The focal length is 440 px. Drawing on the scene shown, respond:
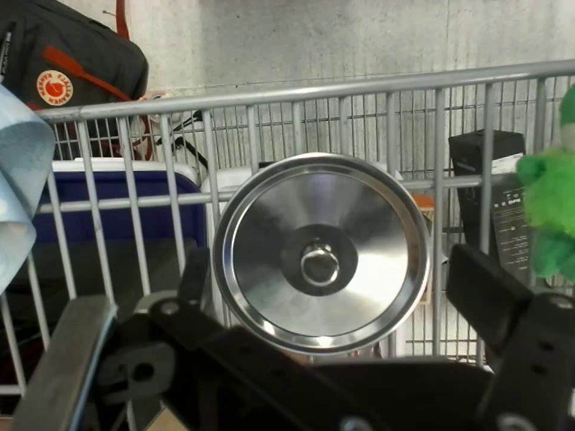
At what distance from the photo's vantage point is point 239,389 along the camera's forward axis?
8.6 centimetres

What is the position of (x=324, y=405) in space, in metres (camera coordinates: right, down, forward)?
(0.006, 0.033, 0.076)

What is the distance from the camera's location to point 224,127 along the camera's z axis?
2.586 feet

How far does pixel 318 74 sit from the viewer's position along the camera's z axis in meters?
0.850

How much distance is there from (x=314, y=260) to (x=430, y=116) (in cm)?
68.7

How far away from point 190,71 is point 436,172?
760 millimetres

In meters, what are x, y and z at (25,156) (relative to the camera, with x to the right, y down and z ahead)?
(-0.121, -0.027, 0.194)

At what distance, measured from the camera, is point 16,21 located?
2.327ft

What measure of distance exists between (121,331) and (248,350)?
37 millimetres

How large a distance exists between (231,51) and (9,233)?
724 mm

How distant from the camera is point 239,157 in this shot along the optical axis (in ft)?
2.820

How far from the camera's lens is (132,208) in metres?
0.205

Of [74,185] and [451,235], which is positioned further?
[451,235]

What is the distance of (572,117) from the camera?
16.7 cm

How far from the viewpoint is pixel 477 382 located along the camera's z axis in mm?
94

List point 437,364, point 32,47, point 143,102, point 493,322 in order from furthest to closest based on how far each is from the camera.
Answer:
point 32,47, point 143,102, point 493,322, point 437,364

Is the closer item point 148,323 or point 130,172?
point 148,323

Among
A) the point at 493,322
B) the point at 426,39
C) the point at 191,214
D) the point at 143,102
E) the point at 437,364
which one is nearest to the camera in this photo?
the point at 437,364

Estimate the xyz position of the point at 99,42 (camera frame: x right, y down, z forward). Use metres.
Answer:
(-0.342, -0.315, 0.777)

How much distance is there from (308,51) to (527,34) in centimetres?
38.7

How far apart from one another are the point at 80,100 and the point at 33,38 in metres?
0.123

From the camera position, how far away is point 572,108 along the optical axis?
16.8 centimetres

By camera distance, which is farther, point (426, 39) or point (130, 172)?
point (426, 39)
